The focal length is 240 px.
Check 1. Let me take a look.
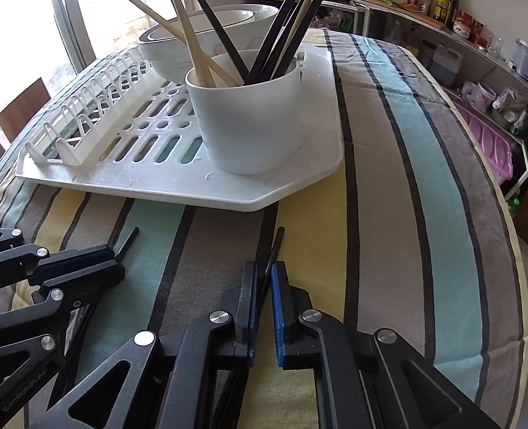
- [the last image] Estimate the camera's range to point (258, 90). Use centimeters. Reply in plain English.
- 10.7cm.
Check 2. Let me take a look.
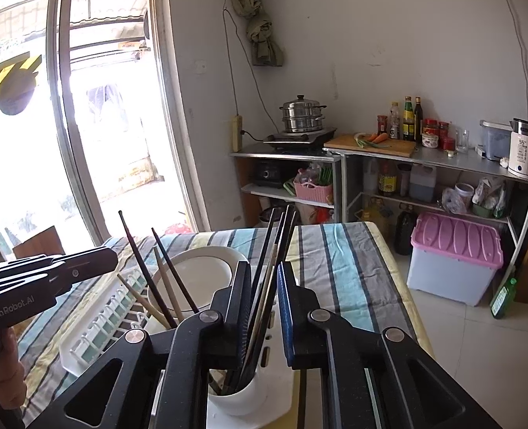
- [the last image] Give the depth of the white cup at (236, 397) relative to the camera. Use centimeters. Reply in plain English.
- It's about 17.9cm away.
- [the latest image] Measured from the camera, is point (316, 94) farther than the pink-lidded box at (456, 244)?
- yes
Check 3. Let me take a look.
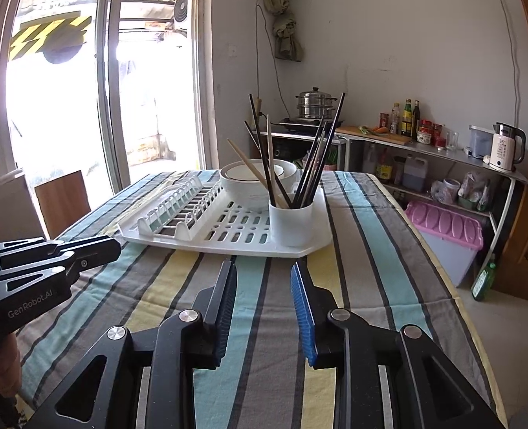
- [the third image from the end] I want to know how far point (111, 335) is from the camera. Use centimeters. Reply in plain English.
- 11.0cm, roughly.
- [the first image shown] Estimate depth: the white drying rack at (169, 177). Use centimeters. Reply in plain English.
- Maybe 15.7cm.
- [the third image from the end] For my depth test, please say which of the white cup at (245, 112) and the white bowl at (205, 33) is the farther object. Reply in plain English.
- The white bowl is deeper.
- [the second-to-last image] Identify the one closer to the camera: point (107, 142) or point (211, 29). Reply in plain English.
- Point (211, 29), I think.
